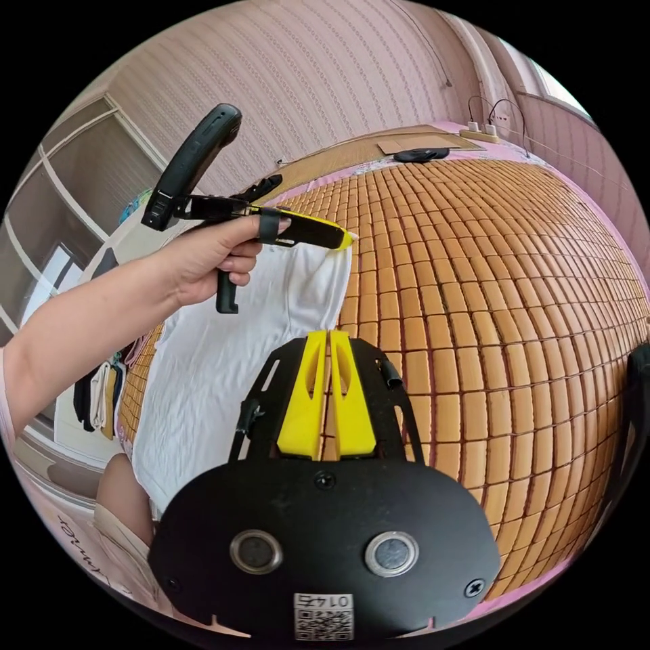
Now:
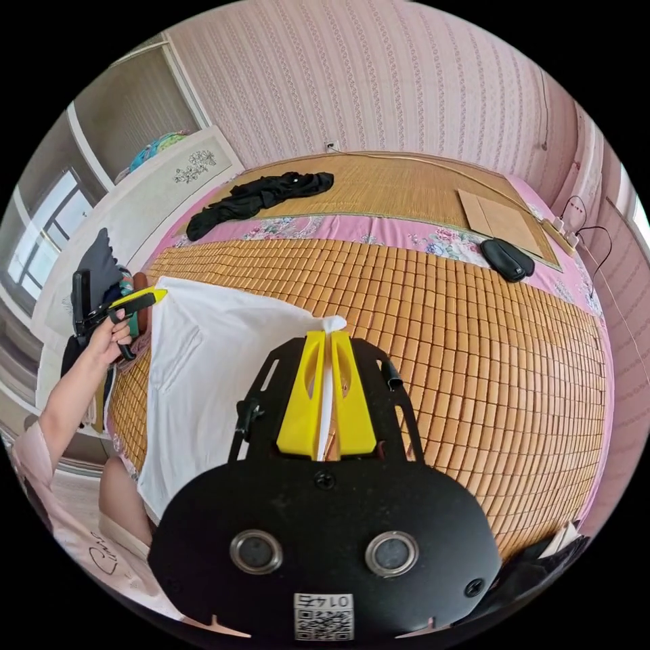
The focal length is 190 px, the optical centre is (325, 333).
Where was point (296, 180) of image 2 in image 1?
[254, 189]
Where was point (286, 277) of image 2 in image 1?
hidden
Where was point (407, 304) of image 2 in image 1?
[334, 201]
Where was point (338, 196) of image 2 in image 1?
[286, 183]
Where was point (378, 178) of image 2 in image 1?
[316, 163]
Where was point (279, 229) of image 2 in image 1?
hidden
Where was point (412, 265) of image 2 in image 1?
[337, 186]
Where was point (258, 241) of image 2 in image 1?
hidden
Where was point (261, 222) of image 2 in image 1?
hidden
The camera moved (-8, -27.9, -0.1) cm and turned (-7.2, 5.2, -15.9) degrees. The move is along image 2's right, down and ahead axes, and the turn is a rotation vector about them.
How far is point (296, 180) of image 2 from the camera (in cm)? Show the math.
Same point in image 1: (254, 189)
Lens distortion: too large to triangulate
Depth ≈ 67.8 cm
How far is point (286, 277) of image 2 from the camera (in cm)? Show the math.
Same point in image 1: hidden, so can't triangulate
Depth ≈ 43.5 cm
